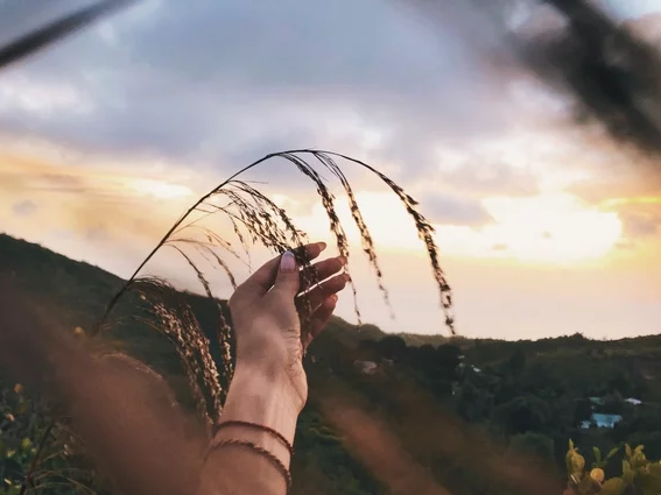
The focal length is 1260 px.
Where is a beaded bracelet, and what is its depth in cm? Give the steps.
Location: (259, 452)
Edges: (215, 442), (290, 473)
Apparent size = sqrt((290 - 215)^2 + (473 - 442)^2) = 81 px
Actual size: about 6.3 cm
Depth = focal length * actual size / apparent size = 1260 * 6.3 / 81 = 98.0 cm
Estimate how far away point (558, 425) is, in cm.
126.7
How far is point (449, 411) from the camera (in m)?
1.248
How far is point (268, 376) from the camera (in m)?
1.023
